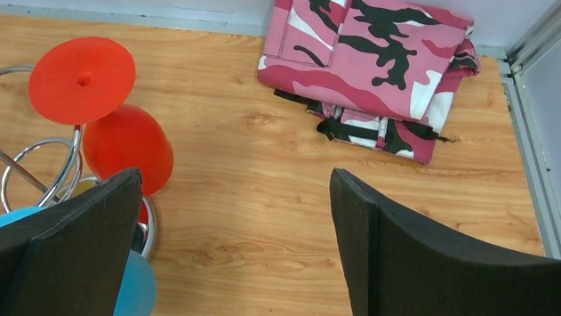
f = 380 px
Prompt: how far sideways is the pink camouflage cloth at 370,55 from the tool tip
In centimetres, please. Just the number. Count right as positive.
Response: 16.1

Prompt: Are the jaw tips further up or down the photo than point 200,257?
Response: up

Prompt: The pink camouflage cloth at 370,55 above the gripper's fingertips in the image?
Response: yes

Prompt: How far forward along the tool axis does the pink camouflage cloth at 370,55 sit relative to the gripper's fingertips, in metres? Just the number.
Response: 0.312

